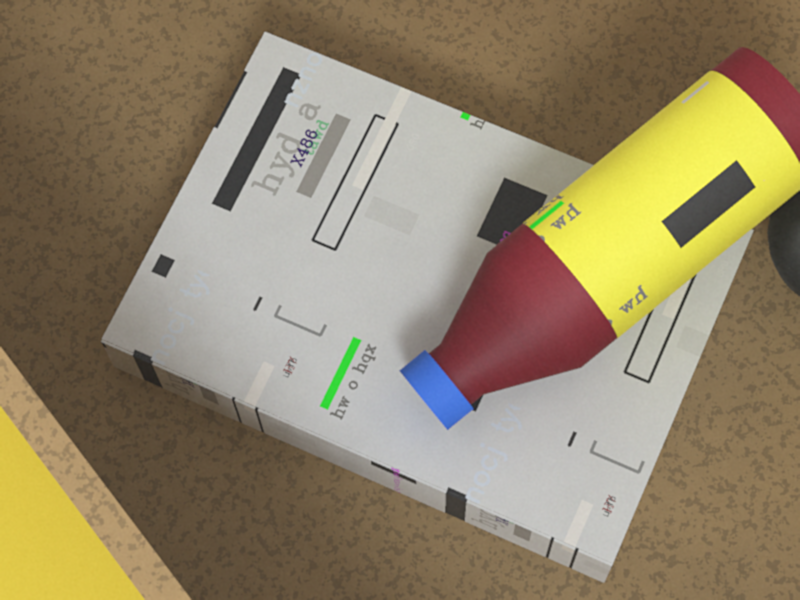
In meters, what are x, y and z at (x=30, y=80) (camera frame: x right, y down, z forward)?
(-0.165, -0.098, 0.847)

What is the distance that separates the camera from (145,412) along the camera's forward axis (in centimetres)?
79.5

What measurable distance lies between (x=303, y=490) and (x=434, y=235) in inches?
4.66

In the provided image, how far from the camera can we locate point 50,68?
84.8 centimetres

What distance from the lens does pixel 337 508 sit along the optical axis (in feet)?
2.559

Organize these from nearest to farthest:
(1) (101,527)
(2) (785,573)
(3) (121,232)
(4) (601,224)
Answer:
(1) (101,527) → (4) (601,224) → (2) (785,573) → (3) (121,232)

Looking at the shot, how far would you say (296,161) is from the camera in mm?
794

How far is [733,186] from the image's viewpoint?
0.715 meters

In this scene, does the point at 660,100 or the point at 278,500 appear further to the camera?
the point at 660,100

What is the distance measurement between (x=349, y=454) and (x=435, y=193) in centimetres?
11.5

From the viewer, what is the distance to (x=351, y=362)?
764 mm

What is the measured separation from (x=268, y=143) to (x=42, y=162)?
0.356 feet

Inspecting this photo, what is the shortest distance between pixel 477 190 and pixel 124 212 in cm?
15.7

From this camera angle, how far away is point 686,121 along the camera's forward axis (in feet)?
2.365

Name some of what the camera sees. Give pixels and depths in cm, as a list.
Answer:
- bottle (621, 237): 71.2 cm

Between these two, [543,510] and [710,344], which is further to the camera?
[710,344]

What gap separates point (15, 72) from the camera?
0.848 metres

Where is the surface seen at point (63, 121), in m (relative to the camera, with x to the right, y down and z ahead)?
(-0.149, -0.079, 0.840)
